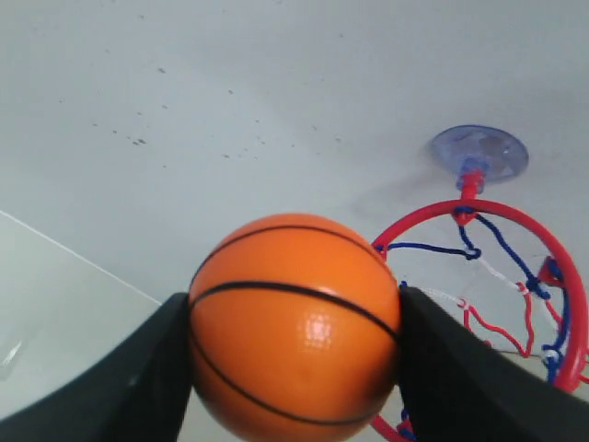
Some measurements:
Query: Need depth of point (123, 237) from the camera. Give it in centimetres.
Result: Somewhere near 57.9 cm.
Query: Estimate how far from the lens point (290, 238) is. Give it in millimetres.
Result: I'd estimate 105 mm.
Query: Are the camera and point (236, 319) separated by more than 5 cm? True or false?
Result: true
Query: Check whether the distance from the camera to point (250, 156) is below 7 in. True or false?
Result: false
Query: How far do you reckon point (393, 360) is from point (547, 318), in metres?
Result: That's roughly 0.256 m.
